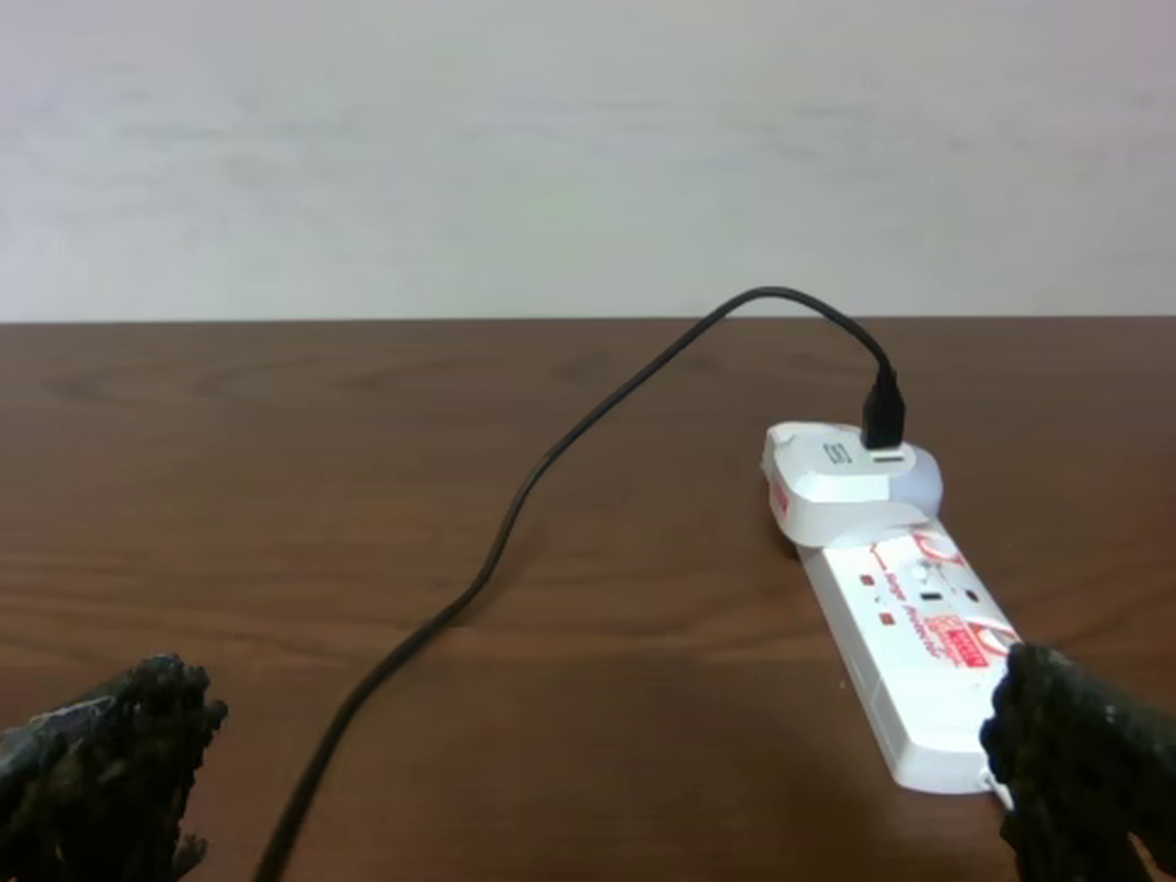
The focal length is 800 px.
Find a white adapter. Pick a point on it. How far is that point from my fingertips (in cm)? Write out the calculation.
Where the fingertips would meet: pixel (578, 729), depth ≈ 9.5 cm
White adapter: pixel (917, 623), depth ≈ 30.1 cm
Forward = object depth − fingertip depth = 30.1 − 9.5 = 20.6 cm
Right of the fingertips ≈ 12.8 cm
Down from the fingertips ≈ 3.6 cm
Total distance = √(forward² + right² + down²) = √(20.6² + 12.8² + 3.6²) = 24.5 cm
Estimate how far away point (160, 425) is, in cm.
49.1
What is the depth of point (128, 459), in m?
0.458
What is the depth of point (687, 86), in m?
0.541
